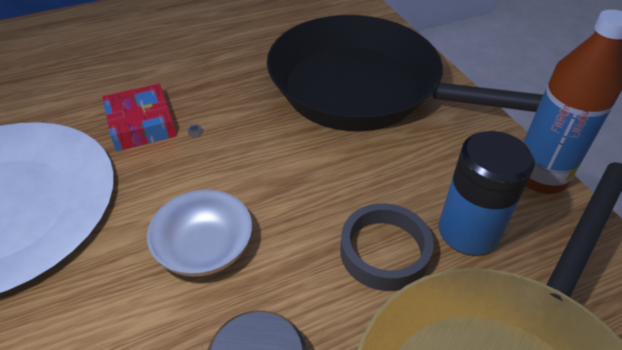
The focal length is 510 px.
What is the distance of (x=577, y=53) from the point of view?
49.9 centimetres

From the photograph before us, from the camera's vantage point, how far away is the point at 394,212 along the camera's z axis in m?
0.550

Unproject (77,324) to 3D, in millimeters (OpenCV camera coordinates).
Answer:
(-220, 141, 482)

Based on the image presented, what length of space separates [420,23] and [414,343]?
179.8 cm

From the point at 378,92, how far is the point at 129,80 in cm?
35.8

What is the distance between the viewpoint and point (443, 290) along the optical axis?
1.561 ft

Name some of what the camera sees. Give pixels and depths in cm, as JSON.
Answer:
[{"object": "can", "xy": [484, 191], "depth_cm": 46.6}, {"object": "bottle", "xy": [575, 105], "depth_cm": 50.9}, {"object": "box", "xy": [138, 117], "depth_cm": 64.3}]

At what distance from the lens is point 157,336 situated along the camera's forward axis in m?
0.475

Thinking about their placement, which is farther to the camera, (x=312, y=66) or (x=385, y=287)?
(x=312, y=66)

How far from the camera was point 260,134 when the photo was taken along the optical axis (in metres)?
0.665

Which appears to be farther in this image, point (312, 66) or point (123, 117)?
point (312, 66)

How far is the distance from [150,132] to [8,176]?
169mm

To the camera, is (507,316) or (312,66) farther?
(312,66)

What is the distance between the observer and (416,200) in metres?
0.591

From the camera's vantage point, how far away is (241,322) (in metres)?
0.447

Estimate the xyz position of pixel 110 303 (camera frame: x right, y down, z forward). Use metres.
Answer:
(-0.195, 0.125, 0.497)

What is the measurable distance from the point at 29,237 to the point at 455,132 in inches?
20.37

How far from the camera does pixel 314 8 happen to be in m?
0.884
